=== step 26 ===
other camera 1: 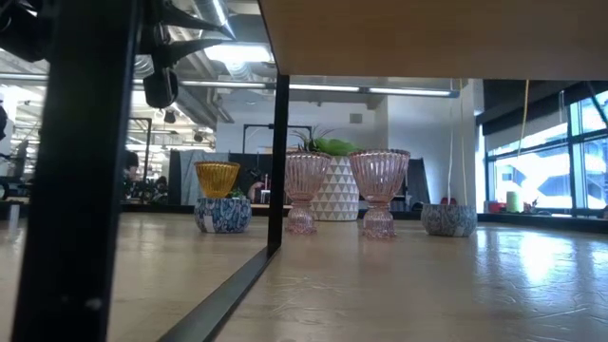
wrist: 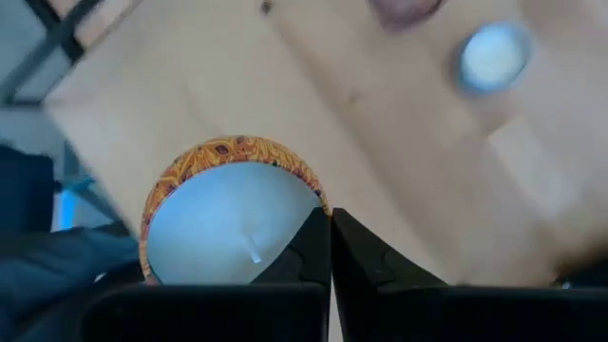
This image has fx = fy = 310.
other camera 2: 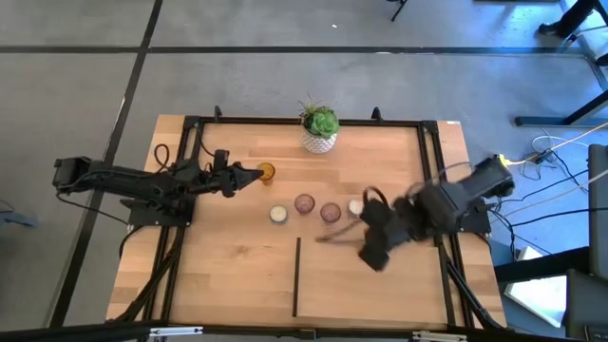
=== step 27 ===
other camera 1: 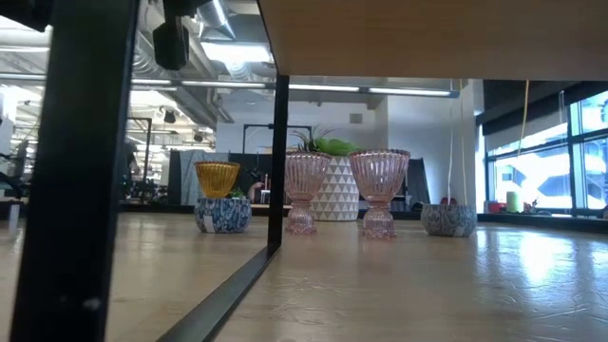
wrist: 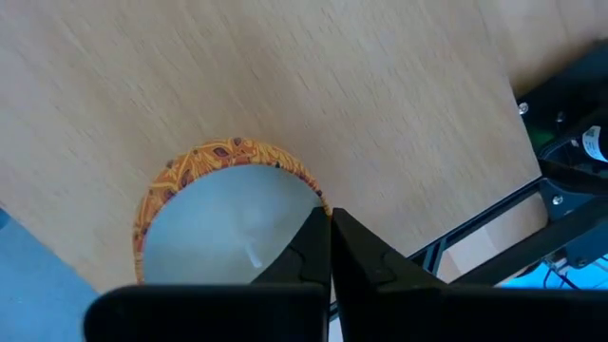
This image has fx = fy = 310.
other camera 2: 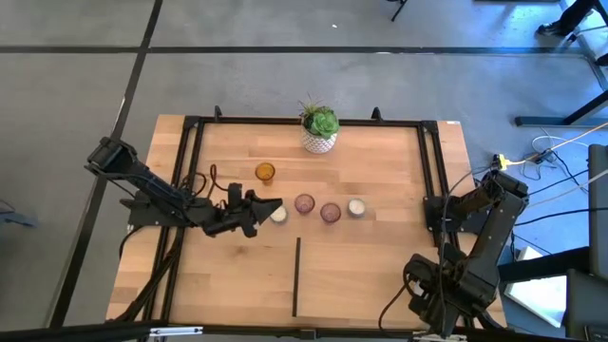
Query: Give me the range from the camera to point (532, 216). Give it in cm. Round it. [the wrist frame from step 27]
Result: 32 centimetres
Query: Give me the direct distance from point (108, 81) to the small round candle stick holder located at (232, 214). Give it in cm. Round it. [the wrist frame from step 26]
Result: 20 centimetres
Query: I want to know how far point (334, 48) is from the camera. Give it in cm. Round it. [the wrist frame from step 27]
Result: 11 centimetres
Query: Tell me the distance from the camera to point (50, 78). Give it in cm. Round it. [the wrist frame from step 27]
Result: 11 centimetres
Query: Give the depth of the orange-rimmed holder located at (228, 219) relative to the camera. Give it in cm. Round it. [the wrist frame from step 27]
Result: 12 centimetres
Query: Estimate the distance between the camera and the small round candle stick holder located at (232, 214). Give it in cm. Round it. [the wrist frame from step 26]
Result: 12 centimetres
